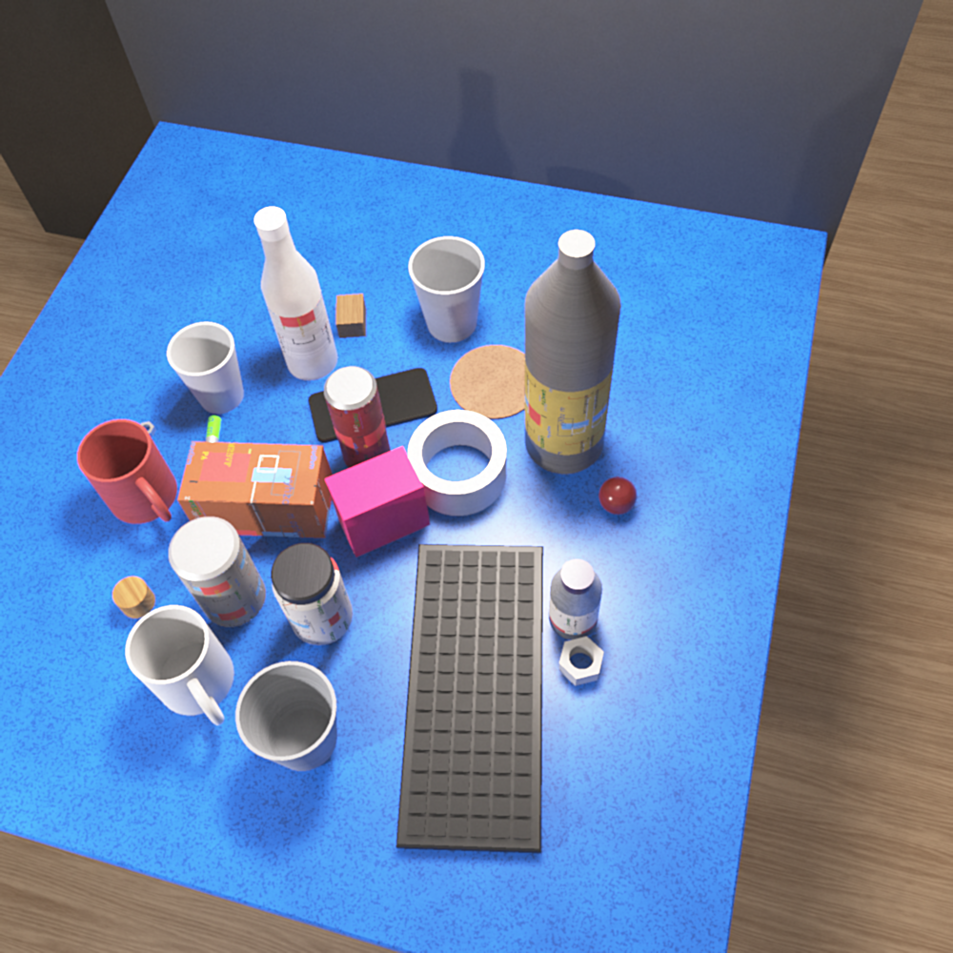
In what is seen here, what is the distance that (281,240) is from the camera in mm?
1004

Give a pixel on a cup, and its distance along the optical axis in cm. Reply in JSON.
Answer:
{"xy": [289, 716], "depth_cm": 97.2}

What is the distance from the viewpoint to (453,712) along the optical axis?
95.7cm

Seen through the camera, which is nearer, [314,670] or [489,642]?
[314,670]

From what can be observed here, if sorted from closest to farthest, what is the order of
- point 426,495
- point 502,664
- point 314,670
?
point 314,670
point 502,664
point 426,495

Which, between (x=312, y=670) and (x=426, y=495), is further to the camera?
(x=426, y=495)

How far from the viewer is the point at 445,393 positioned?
45.70 inches

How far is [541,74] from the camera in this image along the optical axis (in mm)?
1176

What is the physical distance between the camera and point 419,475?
1.051m

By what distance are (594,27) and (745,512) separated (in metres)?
0.554

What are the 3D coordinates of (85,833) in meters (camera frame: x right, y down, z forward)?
(-0.360, 0.329, 0.928)

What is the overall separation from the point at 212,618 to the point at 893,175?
2.168m

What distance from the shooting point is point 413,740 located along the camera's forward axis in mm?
945

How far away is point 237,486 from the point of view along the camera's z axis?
1.022 metres

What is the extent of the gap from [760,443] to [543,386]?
0.287m

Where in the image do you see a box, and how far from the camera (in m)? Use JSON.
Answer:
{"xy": [258, 487], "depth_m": 1.021}

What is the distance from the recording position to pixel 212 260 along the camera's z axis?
4.196 feet

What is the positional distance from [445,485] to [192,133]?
702 mm

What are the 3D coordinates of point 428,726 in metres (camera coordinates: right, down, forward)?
(-0.045, 0.235, 0.948)
